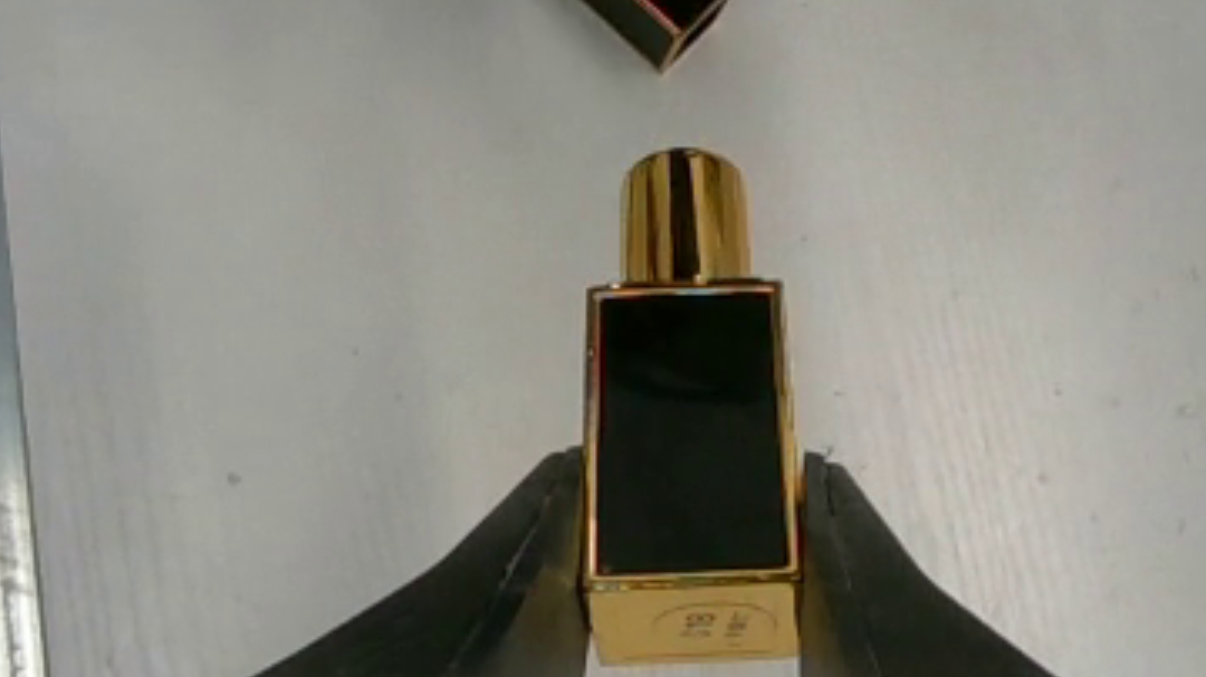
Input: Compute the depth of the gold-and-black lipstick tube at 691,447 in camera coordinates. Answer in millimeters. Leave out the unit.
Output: 138
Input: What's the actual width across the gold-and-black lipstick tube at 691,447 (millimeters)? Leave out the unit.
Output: 21
